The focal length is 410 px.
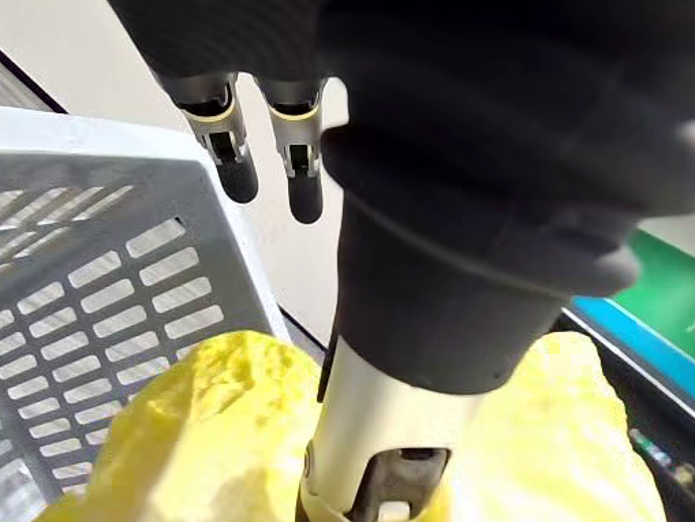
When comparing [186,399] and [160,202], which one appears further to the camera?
[160,202]

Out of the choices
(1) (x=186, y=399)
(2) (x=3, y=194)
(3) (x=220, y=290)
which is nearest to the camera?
(1) (x=186, y=399)

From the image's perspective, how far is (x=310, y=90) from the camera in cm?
13.0

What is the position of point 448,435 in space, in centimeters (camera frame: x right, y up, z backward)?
(1.5, -2.6, -5.8)

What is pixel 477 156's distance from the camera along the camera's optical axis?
0.155 feet

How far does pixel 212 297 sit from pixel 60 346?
11.5 cm

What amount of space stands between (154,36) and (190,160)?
140mm

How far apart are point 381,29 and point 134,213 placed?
0.699ft

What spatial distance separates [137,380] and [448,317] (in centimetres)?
26.2

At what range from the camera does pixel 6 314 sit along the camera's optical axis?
0.900ft

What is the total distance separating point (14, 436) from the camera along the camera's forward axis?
295mm

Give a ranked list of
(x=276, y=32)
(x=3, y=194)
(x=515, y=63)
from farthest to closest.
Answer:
(x=3, y=194) → (x=276, y=32) → (x=515, y=63)

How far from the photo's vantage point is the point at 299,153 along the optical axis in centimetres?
17.5

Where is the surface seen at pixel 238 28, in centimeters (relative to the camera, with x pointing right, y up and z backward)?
(-1.6, 3.5, -6.6)

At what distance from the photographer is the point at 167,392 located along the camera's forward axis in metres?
0.113

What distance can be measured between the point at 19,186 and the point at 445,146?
0.537 feet

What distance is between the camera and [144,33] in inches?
2.96

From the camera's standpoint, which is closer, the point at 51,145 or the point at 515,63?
the point at 515,63

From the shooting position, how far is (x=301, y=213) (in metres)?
0.217

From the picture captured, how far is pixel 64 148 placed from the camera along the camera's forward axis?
149 mm

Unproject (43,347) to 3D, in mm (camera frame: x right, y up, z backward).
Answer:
(-190, -55, -276)

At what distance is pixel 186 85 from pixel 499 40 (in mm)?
103

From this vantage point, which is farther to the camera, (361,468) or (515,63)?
(361,468)
